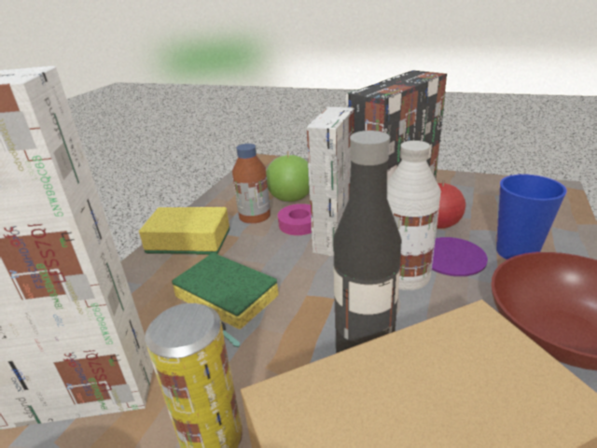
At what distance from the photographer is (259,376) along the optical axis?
0.427m

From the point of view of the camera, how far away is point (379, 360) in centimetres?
33.0

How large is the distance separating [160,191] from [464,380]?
270.6 centimetres

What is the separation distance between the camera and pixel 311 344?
1.506ft

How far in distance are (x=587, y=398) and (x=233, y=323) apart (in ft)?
1.084

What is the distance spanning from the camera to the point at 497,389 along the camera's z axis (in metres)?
0.302

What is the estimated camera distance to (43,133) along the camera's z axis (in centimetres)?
26.9

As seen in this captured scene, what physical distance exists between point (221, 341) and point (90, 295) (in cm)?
11.2

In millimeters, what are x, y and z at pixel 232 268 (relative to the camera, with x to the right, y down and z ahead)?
(-83, 56, 543)

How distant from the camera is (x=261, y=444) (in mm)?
277

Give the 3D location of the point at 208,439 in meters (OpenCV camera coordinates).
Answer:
(-0.069, 0.166, 0.331)

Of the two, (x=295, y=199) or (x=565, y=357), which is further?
(x=295, y=199)

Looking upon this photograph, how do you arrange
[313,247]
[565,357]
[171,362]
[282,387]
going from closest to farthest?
[171,362]
[282,387]
[565,357]
[313,247]

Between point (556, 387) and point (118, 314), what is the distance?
1.117 ft

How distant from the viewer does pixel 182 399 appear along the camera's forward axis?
30.6cm

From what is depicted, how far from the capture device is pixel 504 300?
1.540ft

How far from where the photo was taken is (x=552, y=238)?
603 millimetres

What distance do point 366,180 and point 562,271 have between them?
307mm

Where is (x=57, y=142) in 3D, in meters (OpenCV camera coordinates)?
(-0.161, -0.055, 0.287)

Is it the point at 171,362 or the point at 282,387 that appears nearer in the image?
the point at 171,362

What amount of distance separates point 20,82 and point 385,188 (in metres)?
0.256

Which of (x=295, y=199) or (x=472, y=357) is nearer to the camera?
(x=472, y=357)

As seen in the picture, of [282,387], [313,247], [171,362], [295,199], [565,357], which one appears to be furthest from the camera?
[295,199]
